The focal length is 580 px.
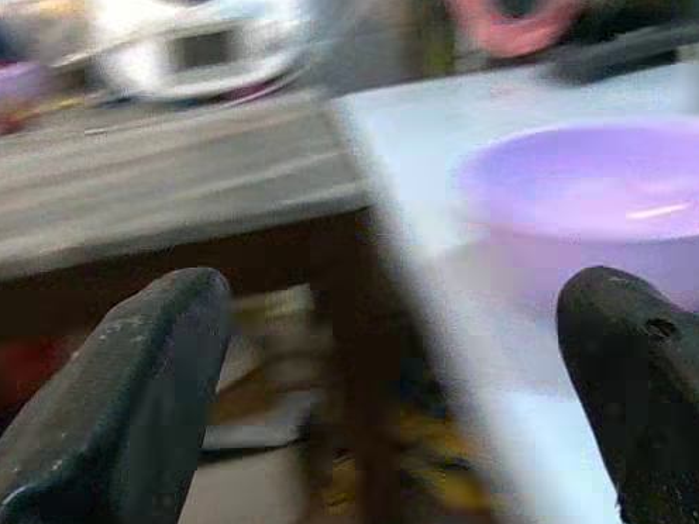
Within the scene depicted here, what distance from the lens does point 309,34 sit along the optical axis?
30.76 inches

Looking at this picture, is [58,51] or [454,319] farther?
[58,51]

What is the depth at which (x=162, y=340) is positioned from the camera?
0.071 meters

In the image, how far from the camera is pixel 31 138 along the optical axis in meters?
0.755

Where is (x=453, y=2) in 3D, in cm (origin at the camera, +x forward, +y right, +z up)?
(77.8, 14.1, 35.3)

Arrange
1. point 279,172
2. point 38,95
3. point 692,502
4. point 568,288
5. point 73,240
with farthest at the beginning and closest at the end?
1. point 38,95
2. point 279,172
3. point 73,240
4. point 568,288
5. point 692,502

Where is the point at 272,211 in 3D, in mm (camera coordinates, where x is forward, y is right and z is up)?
(440, -58, 38)

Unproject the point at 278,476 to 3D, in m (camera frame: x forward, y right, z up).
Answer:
(0.887, -0.110, -0.332)

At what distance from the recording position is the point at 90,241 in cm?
42.8

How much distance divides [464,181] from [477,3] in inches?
19.62

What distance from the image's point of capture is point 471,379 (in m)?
0.246

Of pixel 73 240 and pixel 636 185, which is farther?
pixel 73 240

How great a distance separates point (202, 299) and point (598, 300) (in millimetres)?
60

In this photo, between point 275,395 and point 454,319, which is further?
point 275,395

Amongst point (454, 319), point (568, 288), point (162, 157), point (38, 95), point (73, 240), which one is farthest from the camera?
point (38, 95)

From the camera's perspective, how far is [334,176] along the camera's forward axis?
475 mm

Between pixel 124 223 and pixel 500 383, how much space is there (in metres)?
0.331

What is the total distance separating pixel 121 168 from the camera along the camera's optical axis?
568mm

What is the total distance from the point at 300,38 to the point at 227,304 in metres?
0.726

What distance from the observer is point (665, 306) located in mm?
78

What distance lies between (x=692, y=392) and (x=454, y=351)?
20.7 cm

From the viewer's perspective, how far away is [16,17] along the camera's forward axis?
0.904 meters
